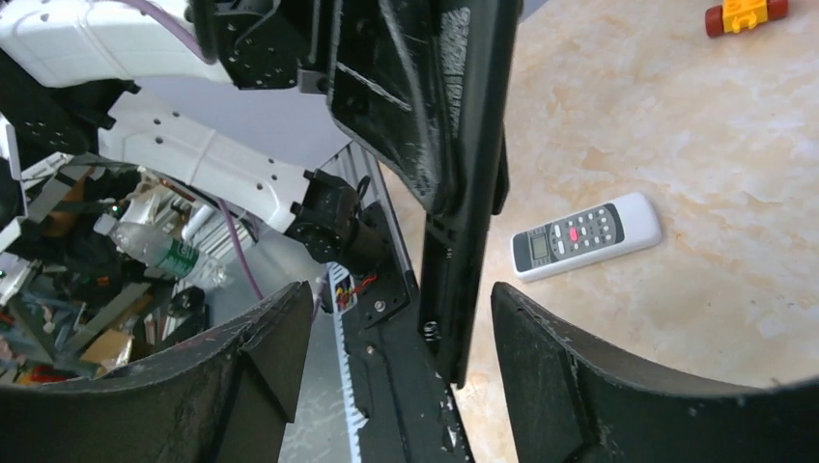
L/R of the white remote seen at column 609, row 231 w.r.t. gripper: Right.
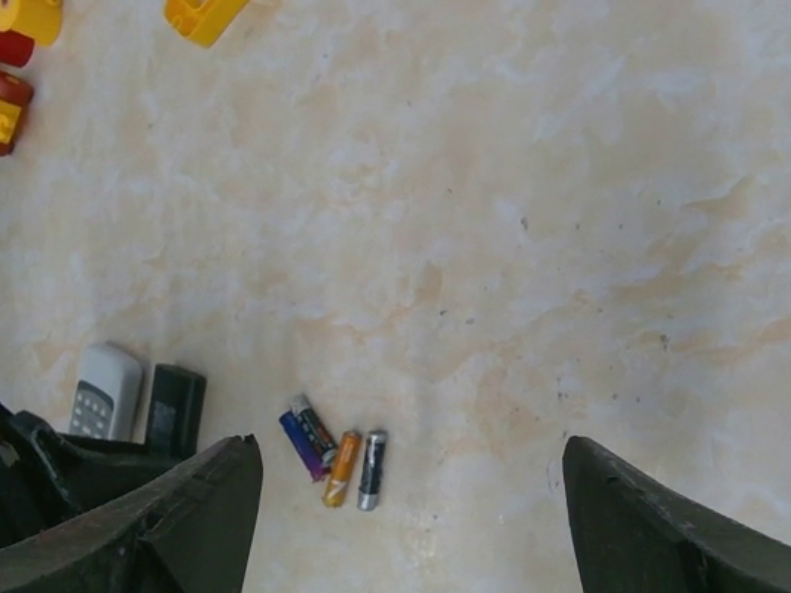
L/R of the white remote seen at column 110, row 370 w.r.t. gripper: Left.
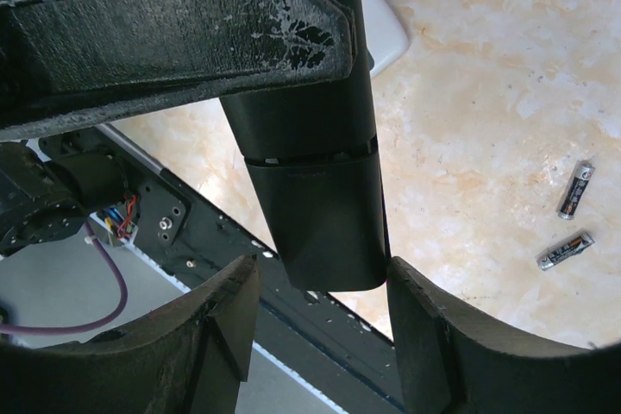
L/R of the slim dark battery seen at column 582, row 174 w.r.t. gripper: Right.
